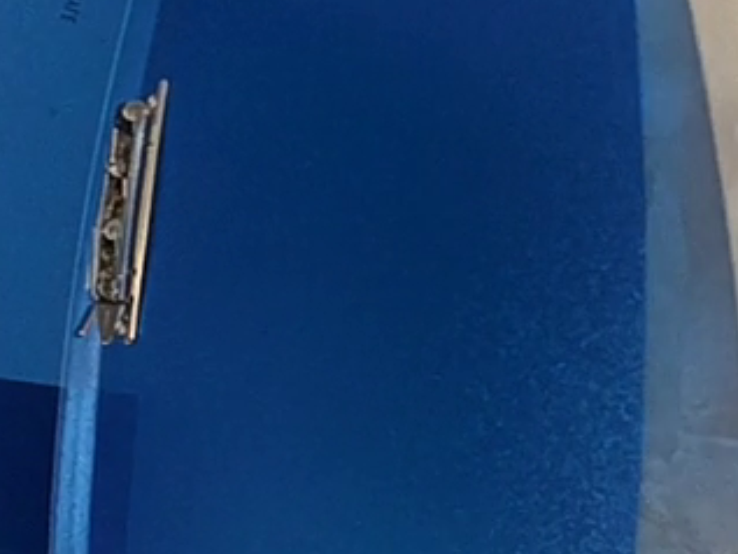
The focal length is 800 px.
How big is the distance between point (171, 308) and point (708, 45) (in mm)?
178

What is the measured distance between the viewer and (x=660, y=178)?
14.1 cm

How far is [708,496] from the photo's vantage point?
0.132 m

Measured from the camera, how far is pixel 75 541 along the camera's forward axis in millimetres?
279

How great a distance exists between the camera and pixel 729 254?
0.417 ft

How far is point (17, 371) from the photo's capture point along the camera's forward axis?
0.279 m

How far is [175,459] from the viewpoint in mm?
231

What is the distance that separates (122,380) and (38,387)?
0.135ft

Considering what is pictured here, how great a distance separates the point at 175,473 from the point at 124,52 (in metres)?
0.174

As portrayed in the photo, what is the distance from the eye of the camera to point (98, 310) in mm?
283

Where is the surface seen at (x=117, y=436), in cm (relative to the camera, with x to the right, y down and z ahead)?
(-8.9, 5.5, 26.8)

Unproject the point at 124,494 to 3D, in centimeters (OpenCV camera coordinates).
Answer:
(-8.4, 7.3, 25.6)

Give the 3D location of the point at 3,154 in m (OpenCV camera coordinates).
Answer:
(-0.141, -0.047, 0.282)

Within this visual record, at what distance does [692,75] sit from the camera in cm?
13.2

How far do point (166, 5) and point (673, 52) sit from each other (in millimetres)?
227

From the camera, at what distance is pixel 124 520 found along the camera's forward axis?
10.02 inches

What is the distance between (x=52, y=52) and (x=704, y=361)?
0.880 ft
